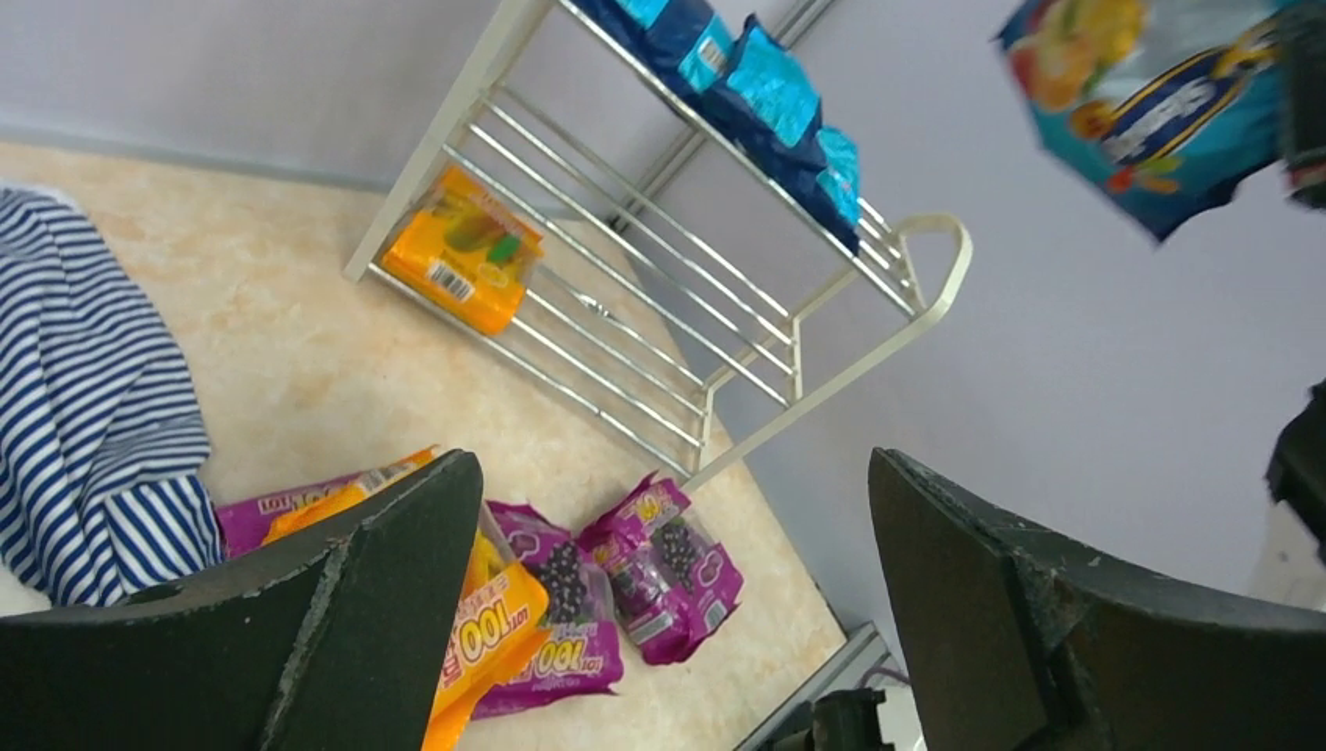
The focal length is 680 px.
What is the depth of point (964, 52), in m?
0.792
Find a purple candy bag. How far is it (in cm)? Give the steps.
Position in the image: (674, 578)
Endpoints: (620, 502), (705, 637)
Size in pixels = √((705 - 620)² + (637 - 502)²) = 160 px
Actual size ≈ 15.1 cm
Distance = focal length × actual size / size in pixels = 680 × 15.1 / 160 = 64.2 cm
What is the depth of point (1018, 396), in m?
0.783
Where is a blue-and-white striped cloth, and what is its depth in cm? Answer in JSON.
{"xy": [108, 523], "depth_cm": 40.4}
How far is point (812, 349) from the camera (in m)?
0.947
